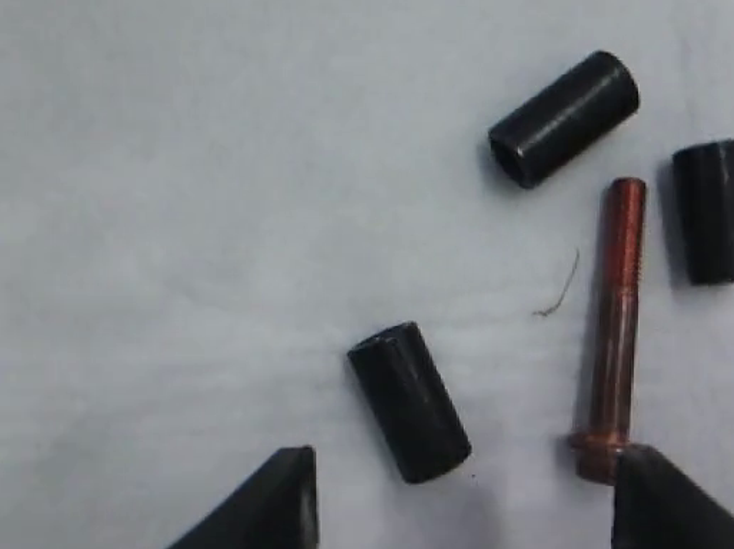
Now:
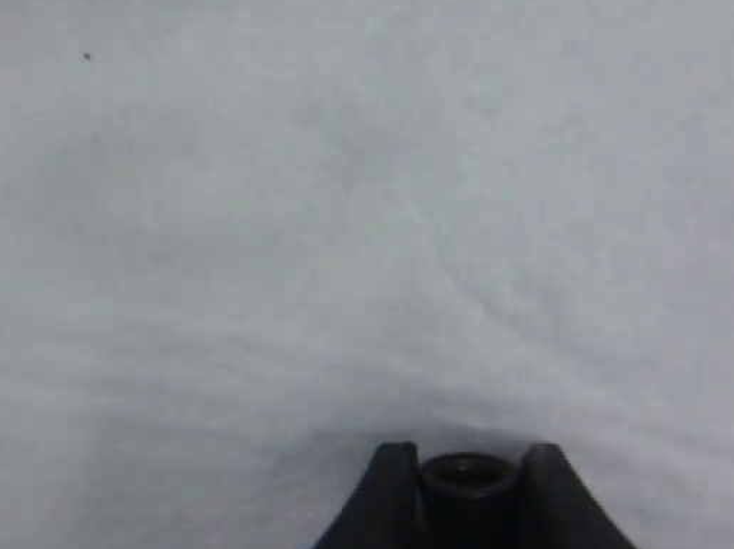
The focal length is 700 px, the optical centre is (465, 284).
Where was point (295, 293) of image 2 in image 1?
[46, 300]
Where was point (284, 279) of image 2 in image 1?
[34, 291]
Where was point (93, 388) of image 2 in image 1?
out of view
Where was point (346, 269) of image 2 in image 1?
[83, 272]
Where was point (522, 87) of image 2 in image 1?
[185, 110]
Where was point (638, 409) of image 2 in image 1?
[341, 325]
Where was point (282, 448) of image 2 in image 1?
[67, 425]
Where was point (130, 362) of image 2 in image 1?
out of view
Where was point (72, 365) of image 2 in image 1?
out of view
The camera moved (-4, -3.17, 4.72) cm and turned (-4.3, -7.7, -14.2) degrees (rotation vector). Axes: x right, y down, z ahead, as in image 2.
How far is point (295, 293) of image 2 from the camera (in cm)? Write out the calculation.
Same point in image 1: (46, 300)
Lens distortion: small
With the camera's turn undone = (46, 300) rotated by (4.3, 7.7, 14.2) degrees = (176, 163)
Shift in y = 163 - 293 = -130 px
Pixels from centre = 163 - 284 = -121 px
Depth = (focal length × move down - pixels from centre × move ahead) / shift = (700 × (-3.17) - (-121) × 4.72) / (-130) = (-2219 - (-571.12)) / (-130) = -1647.88 / (-130) = 12.7 cm
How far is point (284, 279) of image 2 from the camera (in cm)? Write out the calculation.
Same point in image 1: (34, 291)
Lens distortion: small
With the camera's turn undone = (34, 291) rotated by (4.3, 7.7, 14.2) degrees = (168, 152)
Shift in y = 152 - 279 = -127 px
Pixels from centre = 152 - 284 = -132 px
Depth = (focal length × move down - pixels from centre × move ahead) / shift = (700 × (-3.17) - (-132) × 4.72) / (-127) = (-2219 - (-623.04)) / (-127) = -1595.96 / (-127) = 12.6 cm
